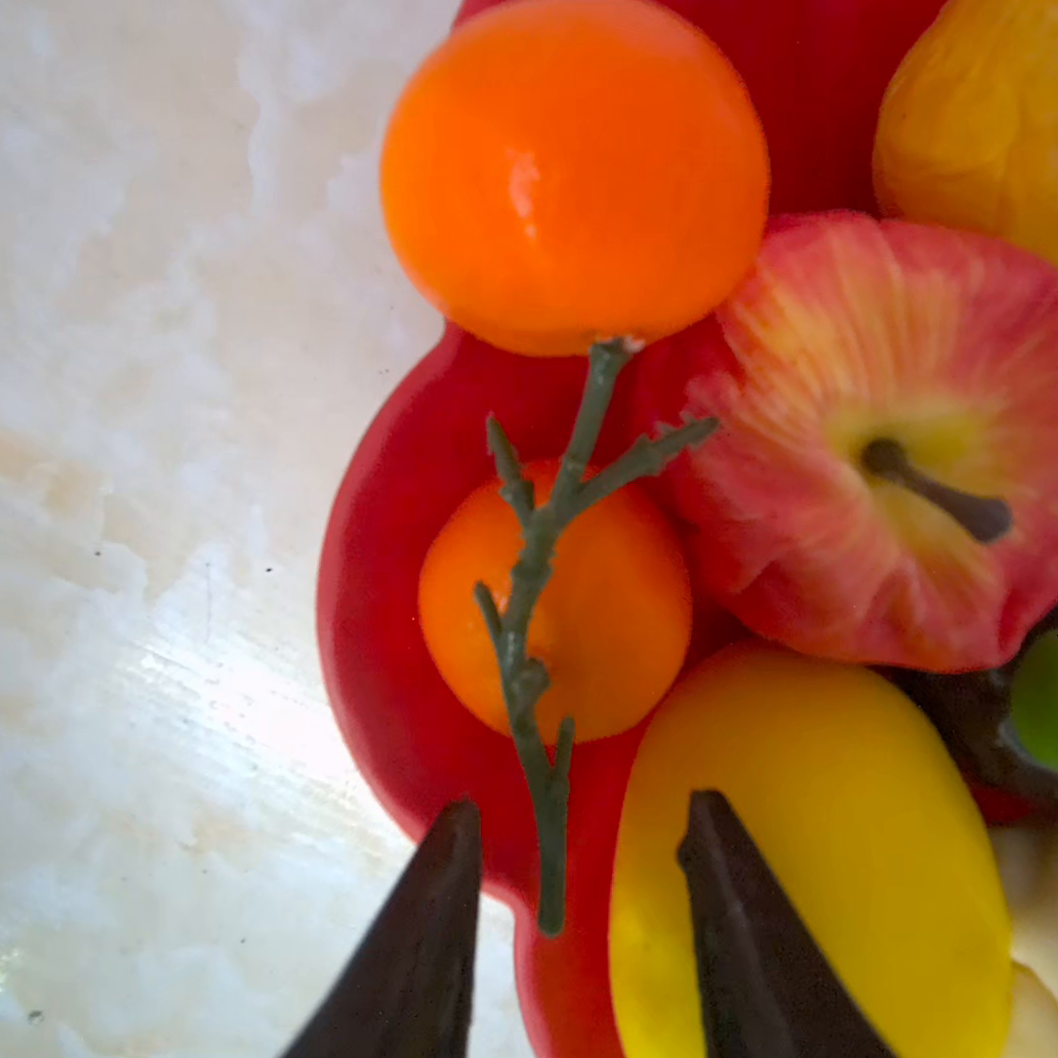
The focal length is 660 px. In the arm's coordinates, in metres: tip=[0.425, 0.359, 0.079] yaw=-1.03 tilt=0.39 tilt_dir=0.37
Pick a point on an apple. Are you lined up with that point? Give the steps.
Apple: pixel (885, 438)
Where the gripper would land: (587, 838)
Gap right in the picture ≈ 0.035 m
Gap up in the picture ≈ 0.055 m
Picture right, in the arm's axes = (cos(yaw), sin(yaw)) = (cos(-1.03), sin(-1.03)) = (0.515, -0.857)
Picture up, in the arm's axes = (-sin(yaw), cos(yaw)) = (0.857, 0.515)
Move = gap right × picture right + gap up × picture up = 0.035 × (0.515, -0.857) + 0.055 × (0.857, 0.515) = (0.065, -0.002) m
New position = tip + move = (0.425, 0.359) + (0.065, -0.002) = (0.490, 0.357) m
Distance to move = √(0.065² + (-0.002)²) = 0.065 m
Lined up (within 0.02 m)? 0.065 ≥ 0.02, so no
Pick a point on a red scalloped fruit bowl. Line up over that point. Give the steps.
Red scalloped fruit bowl: pixel (379, 558)
Where the gripper would land: (587, 838)
Gap right in the picture ≈ -0.032 m
Gap up in the picture ≈ 0.037 m
Picture right, in the arm's axes = (cos(yaw), sin(yaw)) = (cos(-1.03), sin(-1.03)) = (0.515, -0.857)
Picture up, in the arm's axes = (-sin(yaw), cos(yaw)) = (0.857, 0.515)
Move = gap right × picture right + gap up × picture up = -0.032 × (0.515, -0.857) + 0.037 × (0.857, 0.515) = (0.015, 0.046) m
New position = tip + move = (0.425, 0.359) + (0.015, 0.046) = (0.440, 0.405) m
Distance to move = √(0.015² + 0.046²) = 0.048 m
Already lined up (within 0.02 m)? 0.048 ≥ 0.02, so no
